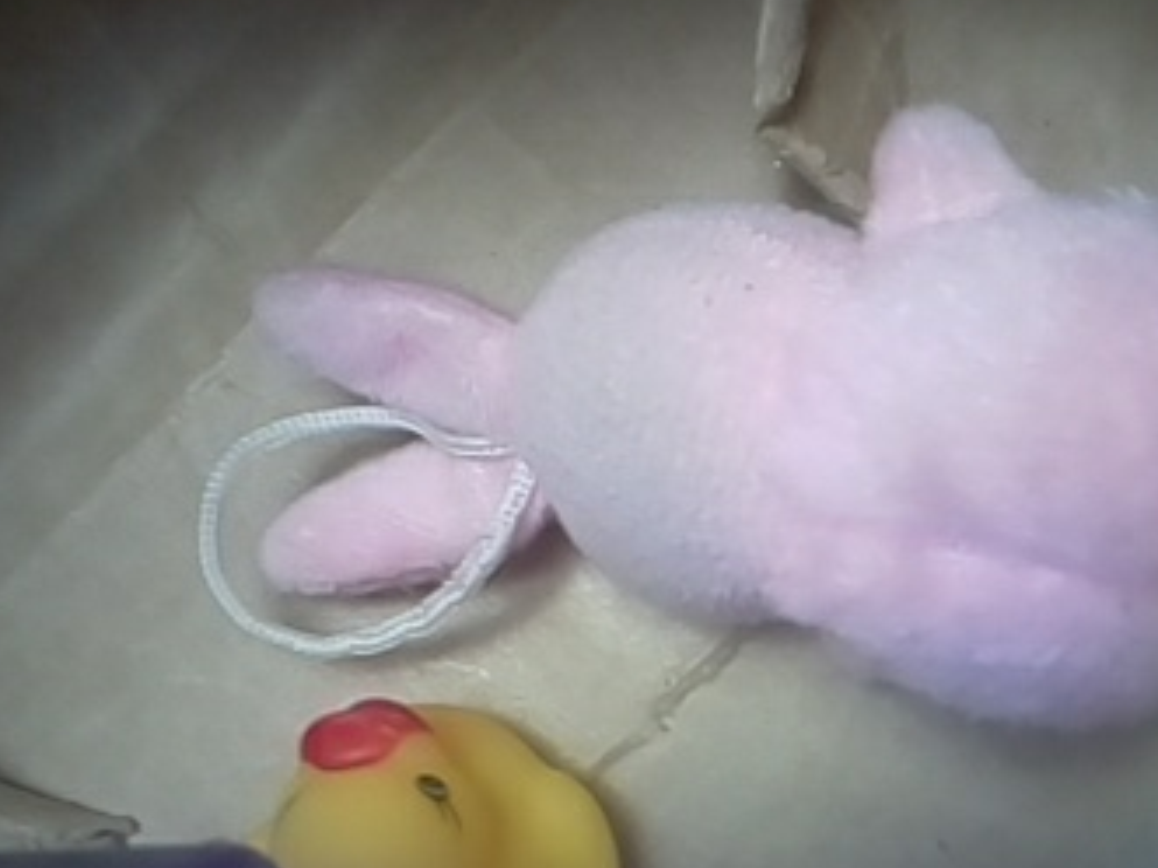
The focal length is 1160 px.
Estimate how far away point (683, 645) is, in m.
0.115
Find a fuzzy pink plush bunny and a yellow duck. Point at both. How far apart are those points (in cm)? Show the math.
Fuzzy pink plush bunny: pixel (1033, 442), depth ≈ 7.8 cm
Yellow duck: pixel (453, 862), depth ≈ 9.6 cm
Difference in the image plane ≈ 5.5 cm
Depth difference = 9.6 − 7.8 = 1.8 cm
Distance = √(difference in the image plane² + depth difference²) = √(5.5² + 1.8²) = 5.8 cm
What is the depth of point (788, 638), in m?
0.115
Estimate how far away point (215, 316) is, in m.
0.122
